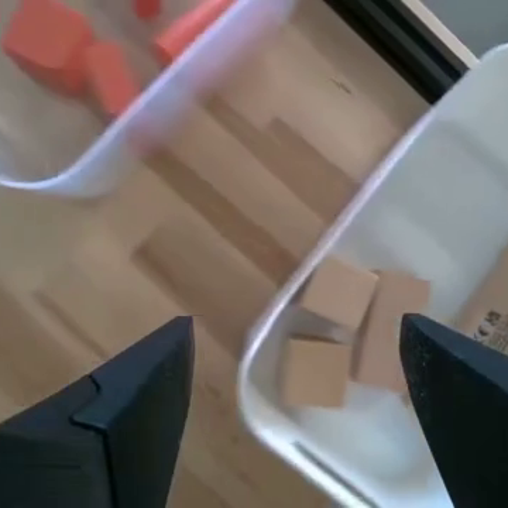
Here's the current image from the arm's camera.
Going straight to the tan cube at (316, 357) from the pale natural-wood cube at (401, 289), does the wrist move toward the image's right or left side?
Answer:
left
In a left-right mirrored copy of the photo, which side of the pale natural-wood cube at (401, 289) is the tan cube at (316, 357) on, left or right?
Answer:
right
